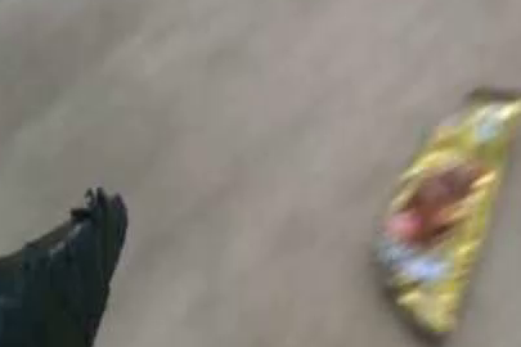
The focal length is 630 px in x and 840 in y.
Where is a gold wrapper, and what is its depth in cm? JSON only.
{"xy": [440, 213], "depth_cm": 48.5}
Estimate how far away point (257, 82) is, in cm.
57.1
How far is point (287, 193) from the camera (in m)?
0.503
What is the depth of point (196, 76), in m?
0.570
